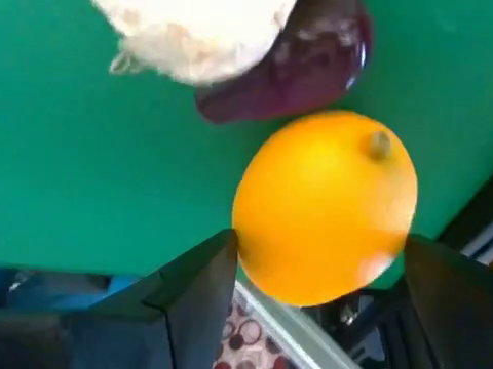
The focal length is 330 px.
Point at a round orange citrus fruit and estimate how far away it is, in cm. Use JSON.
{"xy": [325, 206], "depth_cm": 9.2}
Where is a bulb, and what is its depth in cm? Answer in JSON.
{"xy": [194, 36], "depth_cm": 6.3}
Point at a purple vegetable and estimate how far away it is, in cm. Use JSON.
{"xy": [287, 72], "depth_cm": 8.1}
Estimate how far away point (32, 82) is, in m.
0.105
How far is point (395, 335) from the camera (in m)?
0.213
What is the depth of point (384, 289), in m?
0.219
